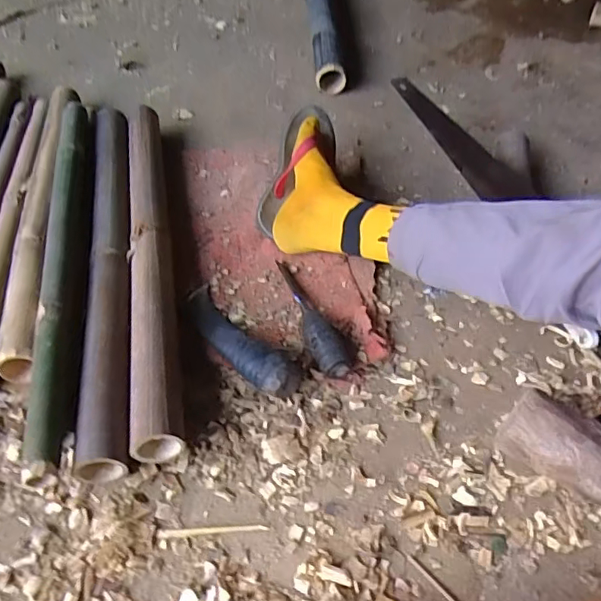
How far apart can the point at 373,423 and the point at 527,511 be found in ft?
0.536

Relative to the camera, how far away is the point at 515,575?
46.3 cm

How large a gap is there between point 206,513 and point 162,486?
5.2cm

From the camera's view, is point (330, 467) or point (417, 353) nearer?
point (330, 467)

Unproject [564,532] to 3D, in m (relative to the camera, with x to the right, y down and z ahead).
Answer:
(0.238, 0.209, 0.484)

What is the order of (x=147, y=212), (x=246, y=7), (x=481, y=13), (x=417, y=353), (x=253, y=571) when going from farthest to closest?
1. (x=246, y=7)
2. (x=481, y=13)
3. (x=147, y=212)
4. (x=417, y=353)
5. (x=253, y=571)

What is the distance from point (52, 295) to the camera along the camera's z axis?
578mm

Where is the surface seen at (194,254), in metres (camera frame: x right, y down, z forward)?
(-0.141, -0.061, 0.715)

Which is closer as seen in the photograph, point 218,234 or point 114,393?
point 114,393

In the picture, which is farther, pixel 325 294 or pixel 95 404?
pixel 325 294

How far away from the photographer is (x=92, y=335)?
0.567 metres

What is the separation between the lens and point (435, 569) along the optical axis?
0.467 meters

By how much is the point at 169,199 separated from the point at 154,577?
1.602ft

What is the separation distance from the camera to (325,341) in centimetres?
58.5

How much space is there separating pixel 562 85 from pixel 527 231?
2.229 feet

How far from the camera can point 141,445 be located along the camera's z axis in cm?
49.1

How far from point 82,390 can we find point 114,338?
6.6 centimetres

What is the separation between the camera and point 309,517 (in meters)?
0.498

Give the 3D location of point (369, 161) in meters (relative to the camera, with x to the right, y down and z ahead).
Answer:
(0.113, -0.229, 0.883)

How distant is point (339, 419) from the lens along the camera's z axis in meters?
0.566

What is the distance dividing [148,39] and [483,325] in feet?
3.373

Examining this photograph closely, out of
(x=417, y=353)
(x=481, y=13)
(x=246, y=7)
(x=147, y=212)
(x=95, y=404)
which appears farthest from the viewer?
(x=246, y=7)

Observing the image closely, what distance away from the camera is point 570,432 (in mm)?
478
